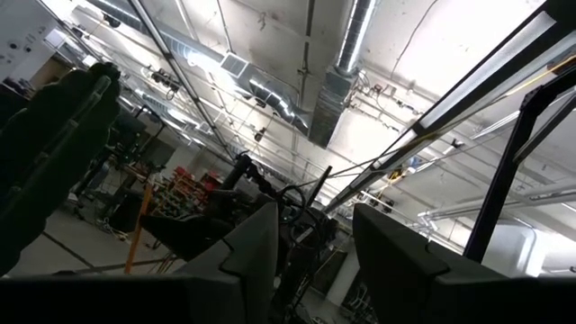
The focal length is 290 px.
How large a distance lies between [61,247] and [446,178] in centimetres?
399.9

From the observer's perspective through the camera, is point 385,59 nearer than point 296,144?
Yes

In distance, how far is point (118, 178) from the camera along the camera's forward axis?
3.958m

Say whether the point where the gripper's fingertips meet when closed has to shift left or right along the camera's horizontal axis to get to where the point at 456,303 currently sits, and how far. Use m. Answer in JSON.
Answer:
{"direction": "right", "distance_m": 0.019}

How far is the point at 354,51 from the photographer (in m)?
2.181

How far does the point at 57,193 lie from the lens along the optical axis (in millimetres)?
252

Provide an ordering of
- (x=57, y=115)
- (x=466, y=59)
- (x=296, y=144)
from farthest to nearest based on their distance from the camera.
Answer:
1. (x=296, y=144)
2. (x=466, y=59)
3. (x=57, y=115)

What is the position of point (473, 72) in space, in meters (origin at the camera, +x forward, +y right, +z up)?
(1.569, 0.997, 0.503)

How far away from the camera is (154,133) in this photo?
4.845 meters

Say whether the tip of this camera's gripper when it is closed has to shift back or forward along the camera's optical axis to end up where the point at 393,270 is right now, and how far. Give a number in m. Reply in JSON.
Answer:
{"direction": "back", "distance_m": 0.036}

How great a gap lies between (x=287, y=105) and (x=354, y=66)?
3.896ft

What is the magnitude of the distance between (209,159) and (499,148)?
4.021m

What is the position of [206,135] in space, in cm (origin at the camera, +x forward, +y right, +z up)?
(493.1, -142.2, 49.8)

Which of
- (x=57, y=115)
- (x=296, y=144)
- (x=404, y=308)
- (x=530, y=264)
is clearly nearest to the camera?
(x=404, y=308)

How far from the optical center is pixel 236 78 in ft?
11.058

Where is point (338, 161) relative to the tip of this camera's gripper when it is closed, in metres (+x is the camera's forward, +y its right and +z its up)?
(4.411, 0.738, 0.071)

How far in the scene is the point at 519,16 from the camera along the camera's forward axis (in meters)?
1.696

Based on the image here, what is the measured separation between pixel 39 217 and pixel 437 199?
14.574 ft

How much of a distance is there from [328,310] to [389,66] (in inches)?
130.53

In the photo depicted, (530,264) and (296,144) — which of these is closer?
(530,264)

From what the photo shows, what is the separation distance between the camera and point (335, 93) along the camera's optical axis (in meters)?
2.687

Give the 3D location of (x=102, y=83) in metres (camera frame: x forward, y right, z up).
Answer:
(0.263, -0.172, 0.075)

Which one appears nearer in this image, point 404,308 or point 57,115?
point 404,308

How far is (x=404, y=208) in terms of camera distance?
4.532 m

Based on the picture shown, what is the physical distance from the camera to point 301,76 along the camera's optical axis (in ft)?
10.482

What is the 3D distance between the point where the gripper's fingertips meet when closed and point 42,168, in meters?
0.246

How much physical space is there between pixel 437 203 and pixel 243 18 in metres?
3.499
